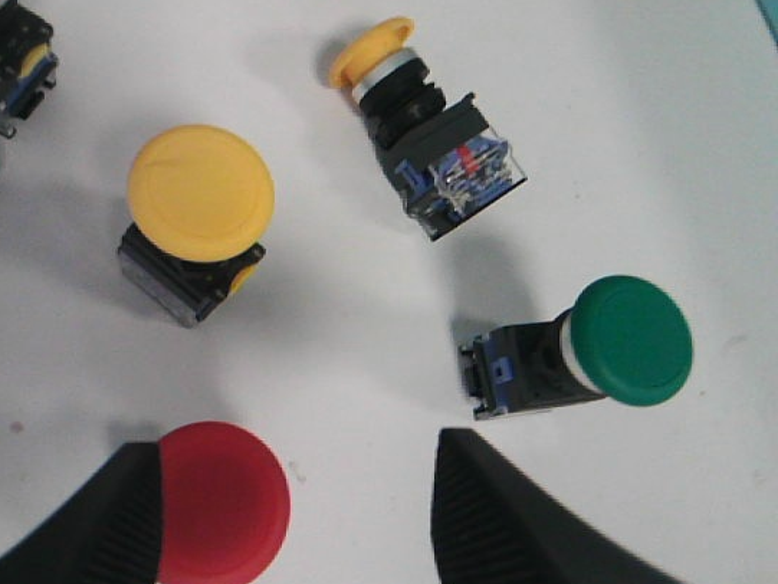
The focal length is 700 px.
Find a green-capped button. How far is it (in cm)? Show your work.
Position in the image: (629, 330)
Edge pixels: (632, 276), (632, 404)
Apparent size = 404 - 276 = 128 px
Physical size ≈ 3.8 cm
Depth = focal length · physical size / apparent size = 700 · 3.8 / 128 = 20.8 cm
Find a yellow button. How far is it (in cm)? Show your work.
Position in the image: (200, 186)
Edge pixels: (128, 193), (273, 193)
Apparent size = 273 - 128 = 145 px
Physical size ≈ 3.8 cm
Depth = focal length · physical size / apparent size = 700 · 3.8 / 145 = 18.3 cm
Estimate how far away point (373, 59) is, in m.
0.266
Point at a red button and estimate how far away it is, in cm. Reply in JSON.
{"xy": [226, 491], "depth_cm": 17.4}
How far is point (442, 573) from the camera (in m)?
0.107
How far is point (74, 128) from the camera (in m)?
0.263
